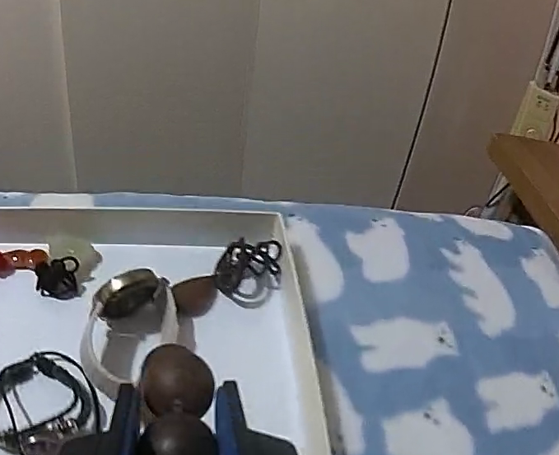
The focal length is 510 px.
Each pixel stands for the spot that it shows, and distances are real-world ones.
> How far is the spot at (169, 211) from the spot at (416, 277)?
Roughly 19.4 cm.
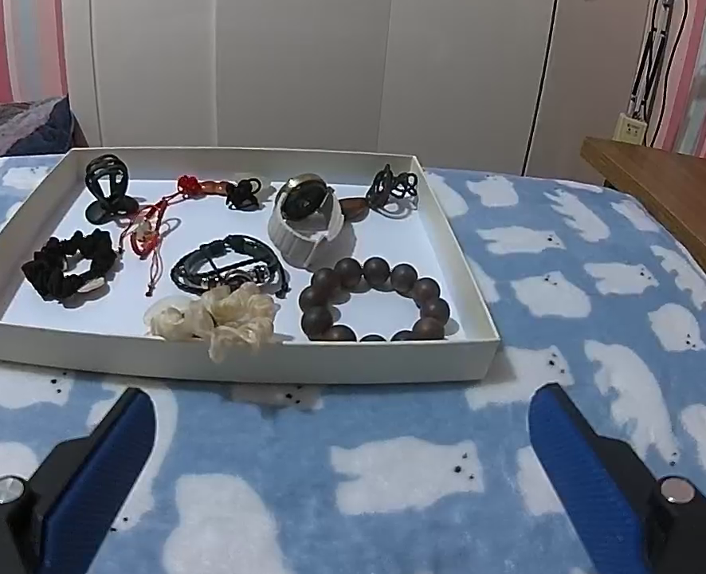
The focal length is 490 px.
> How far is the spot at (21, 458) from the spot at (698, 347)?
Roughly 45.3 cm.
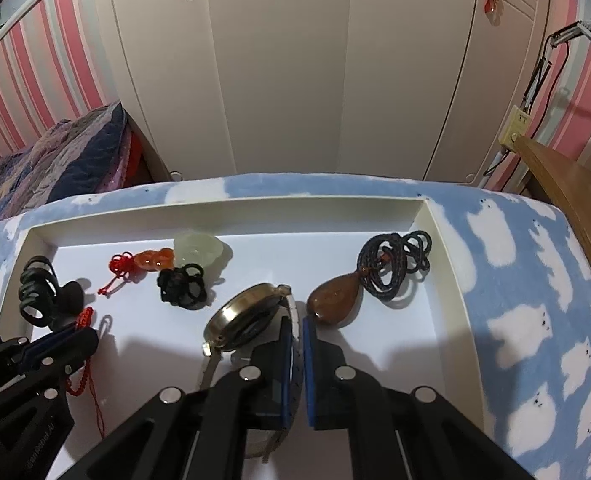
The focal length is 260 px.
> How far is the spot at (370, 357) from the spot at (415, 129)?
Roughly 96.6 cm.
